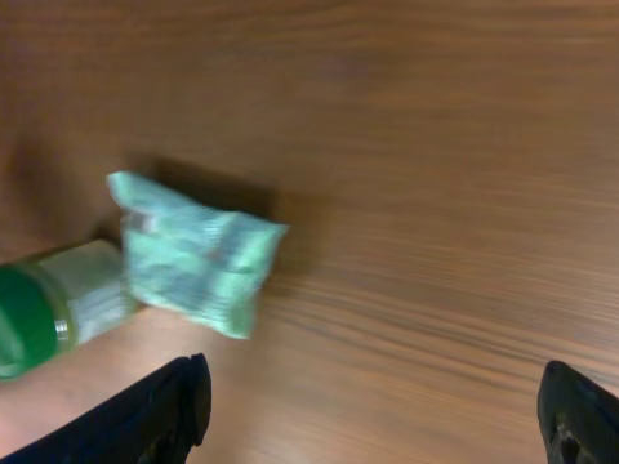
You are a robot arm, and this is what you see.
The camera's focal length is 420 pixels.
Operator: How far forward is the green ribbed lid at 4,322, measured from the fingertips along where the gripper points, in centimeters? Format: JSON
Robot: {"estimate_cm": 11.6}
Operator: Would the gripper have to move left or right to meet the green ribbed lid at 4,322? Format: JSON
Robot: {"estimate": "left"}
